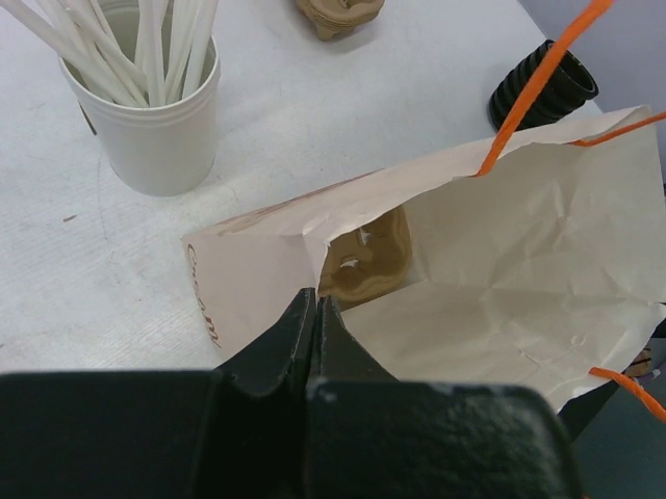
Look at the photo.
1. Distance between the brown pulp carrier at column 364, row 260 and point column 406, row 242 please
43 mm.
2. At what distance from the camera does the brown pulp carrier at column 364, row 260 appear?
385 mm.
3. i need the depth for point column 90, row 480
28 mm.
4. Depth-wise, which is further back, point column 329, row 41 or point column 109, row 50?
Point column 329, row 41.
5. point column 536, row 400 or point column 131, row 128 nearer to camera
Point column 536, row 400.
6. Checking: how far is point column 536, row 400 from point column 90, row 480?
34 mm.
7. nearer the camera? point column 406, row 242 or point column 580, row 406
Point column 406, row 242.
